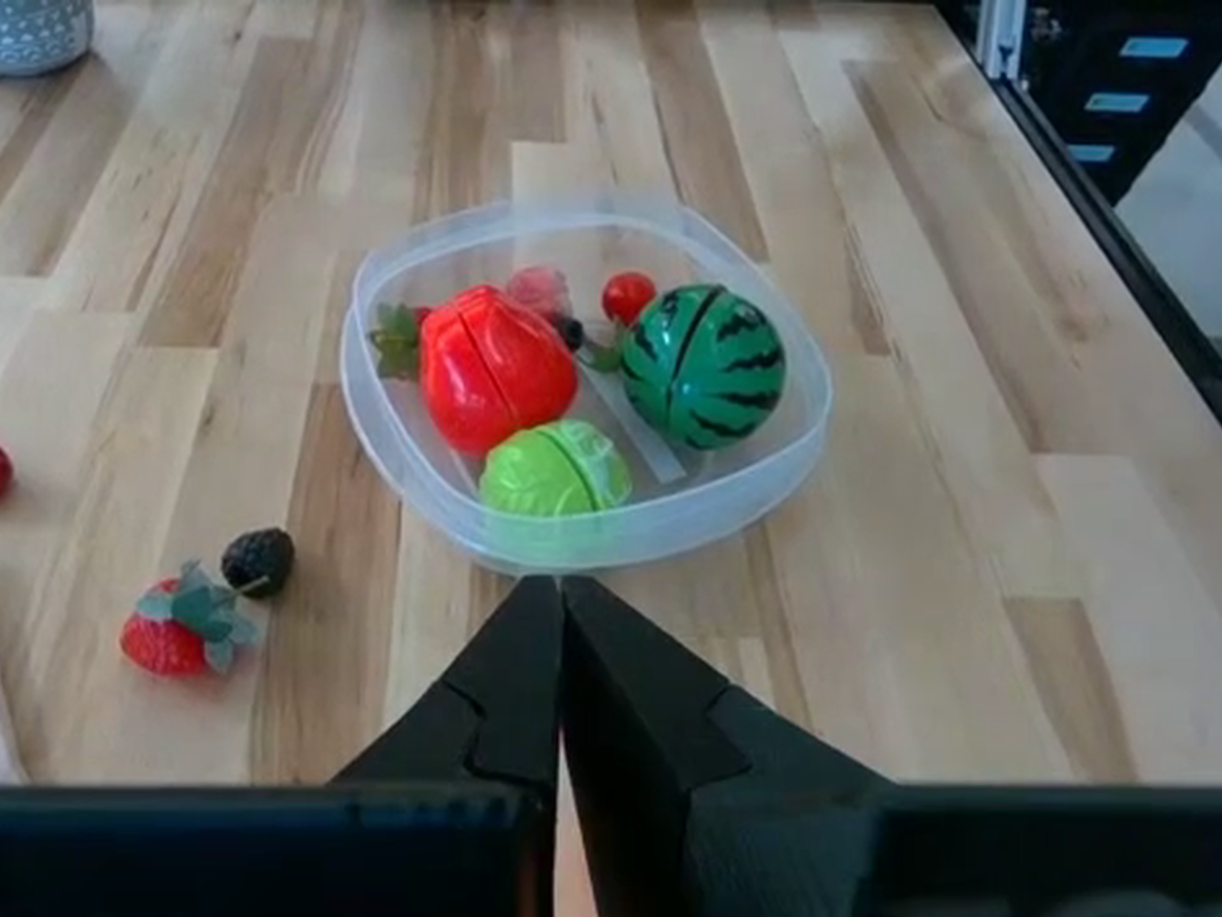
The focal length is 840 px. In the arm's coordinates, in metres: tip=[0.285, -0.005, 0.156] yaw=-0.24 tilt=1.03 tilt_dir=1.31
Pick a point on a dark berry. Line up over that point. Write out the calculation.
Dark berry: pixel (257, 566)
Going straight down, the gripper lands at: (515, 914)
Offset right in the image ~ -0.088 m
Offset up in the image ~ 0.105 m
Image right, in the arm's axes = (cos(yaw), sin(yaw)) = (cos(-0.24), sin(-0.24)) = (0.971, -0.238)
Image up, in the arm's axes = (-sin(yaw), cos(yaw)) = (0.238, 0.971)
Move = offset right * image right + offset up * image up = -0.088 * (0.971, -0.238) + 0.105 * (0.238, 0.971) = (-0.060, 0.123) m
New position = tip + move = (0.285, -0.005) + (-0.060, 0.123) = (0.225, 0.118) m
Distance to move = sqrt((-0.060)**2 + 0.123**2) = 0.137 m
Already lined up (within 0.02 m)? 0.137 >= 0.02, so no
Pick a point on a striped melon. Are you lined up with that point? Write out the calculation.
Striped melon: pixel (705, 366)
Going straight down, the gripper lands at: (515, 914)
Offset right in the image ~ 0.066 m
Offset up in the image ~ 0.163 m
Image right, in the arm's axes = (cos(yaw), sin(yaw)) = (cos(-0.24), sin(-0.24)) = (0.971, -0.238)
Image up, in the arm's axes = (-sin(yaw), cos(yaw)) = (0.238, 0.971)
Move = offset right * image right + offset up * image up = 0.066 * (0.971, -0.238) + 0.163 * (0.238, 0.971) = (0.103, 0.143) m
New position = tip + move = (0.285, -0.005) + (0.103, 0.143) = (0.388, 0.138) m
Distance to move = sqrt(0.103**2 + 0.143**2) = 0.176 m
Lined up (within 0.02 m)? 0.176 >= 0.02, so no
